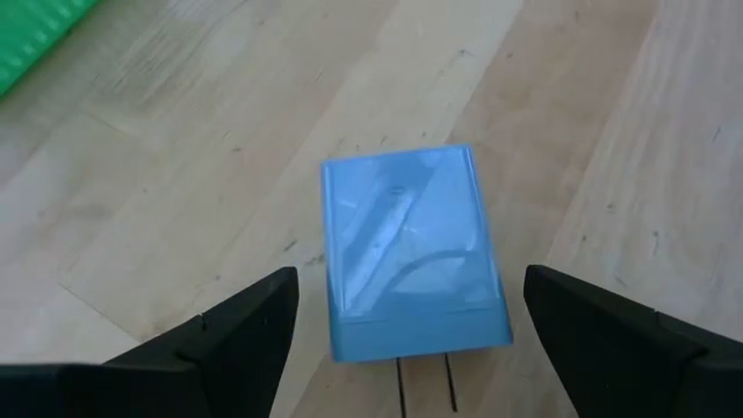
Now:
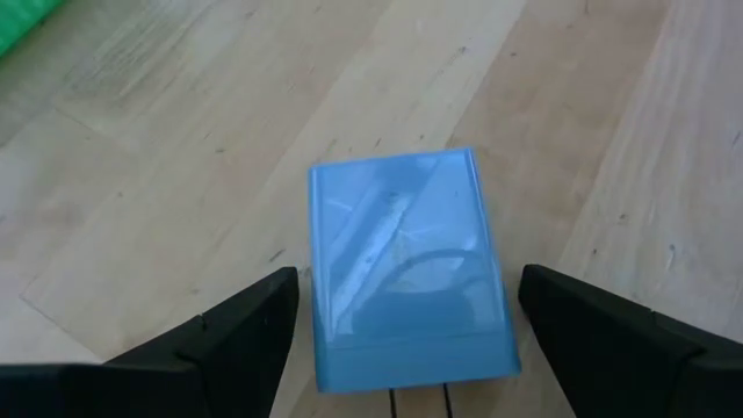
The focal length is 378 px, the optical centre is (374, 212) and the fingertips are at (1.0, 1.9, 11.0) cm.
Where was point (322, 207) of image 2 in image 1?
[333, 199]
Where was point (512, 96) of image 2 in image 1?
[508, 96]
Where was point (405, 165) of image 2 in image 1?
[409, 161]
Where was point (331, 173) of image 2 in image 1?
[341, 168]
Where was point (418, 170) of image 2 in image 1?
[421, 165]
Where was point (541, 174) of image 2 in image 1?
[535, 168]
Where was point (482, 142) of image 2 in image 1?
[480, 138]
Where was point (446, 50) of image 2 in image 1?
[446, 52]
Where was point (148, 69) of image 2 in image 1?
[168, 73]
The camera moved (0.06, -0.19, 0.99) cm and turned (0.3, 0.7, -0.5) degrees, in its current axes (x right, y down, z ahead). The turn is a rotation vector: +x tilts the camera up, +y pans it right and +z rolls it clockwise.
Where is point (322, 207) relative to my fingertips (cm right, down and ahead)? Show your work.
In image 1: (333, 199)
Lens distortion: small
Without the rotation = (333, 199) rotated by (-0.3, -0.7, 0.5) degrees = (328, 201)
Parallax in x = 328 − 322 = 6 px, too small to triangulate
Depth by eye ≈ 9.1 cm
Right of the camera = (x − centre x) × depth ÷ focal length = (322 − 374) × 9.1 ÷ 378 = -1.3 cm
Down from the camera = (y − centre y) × depth ÷ focal length = (207 − 212) × 9.1 ÷ 378 = -0.1 cm
Offset = (right, down, depth) − fingertips = (-1.3, -0.1, 9.1) − (1.0, 1.9, 11.0) = (-2.3, -2.0, -1.9) cm
If I closed now, would that point be between the fingertips? no
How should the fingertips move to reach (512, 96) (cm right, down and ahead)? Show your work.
In image 1: (508, 96)
Lens distortion: small
Without the rotation = (508, 96) rotated by (-0.3, -0.7, 0.5) degrees = (504, 100)
Parallax in x = 504 − 512 = -8 px, too small to triangulate
Depth by eye ≈ 12.6 cm
Right of the camera = (x − centre x) × depth ÷ focal length = (512 − 374) × 12.6 ÷ 378 = 4.6 cm
Down from the camera = (y − centre y) × depth ÷ focal length = (96 − 212) × 12.6 ÷ 378 = -3.9 cm
Offset = (right, down, depth) − fingertips = (4.6, -3.9, 12.6) − (1.0, 1.9, 11.0) = (3.6, -5.8, 1.6) cm
If I closed now, would that point be between the fingertips? no
